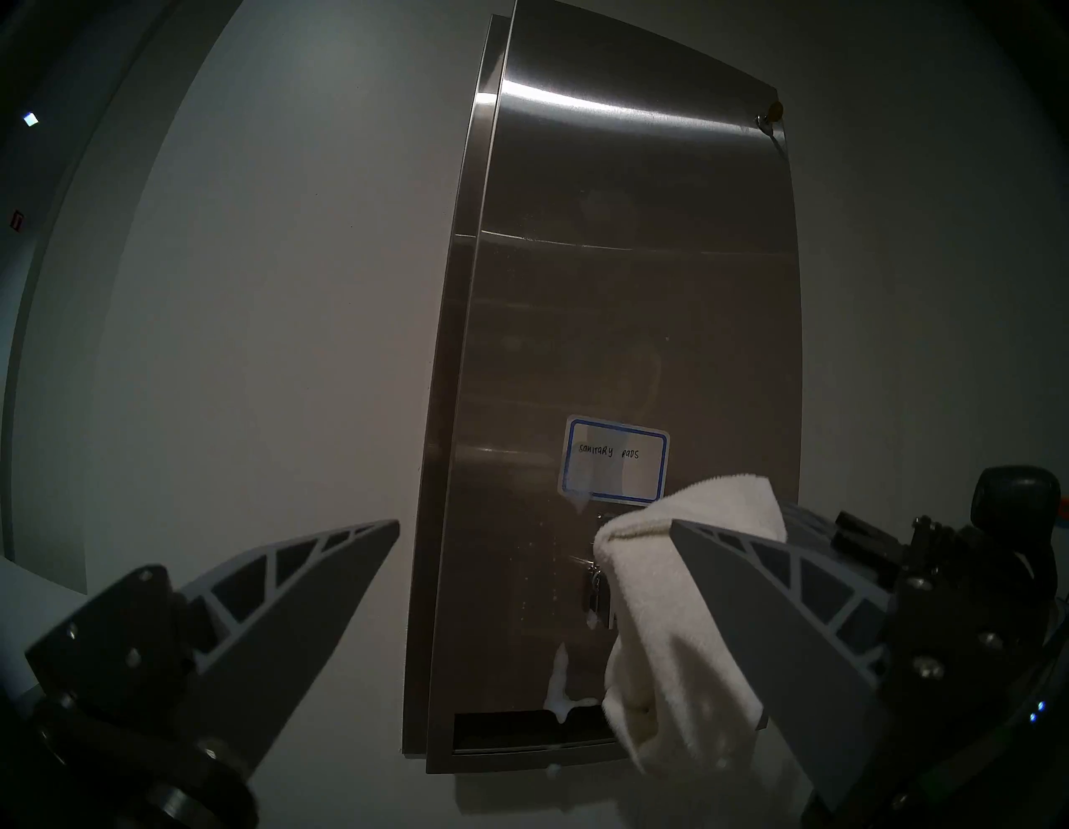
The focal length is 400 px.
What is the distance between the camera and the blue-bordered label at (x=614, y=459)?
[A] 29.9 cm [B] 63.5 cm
A
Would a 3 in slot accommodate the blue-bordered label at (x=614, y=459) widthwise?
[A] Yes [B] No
A
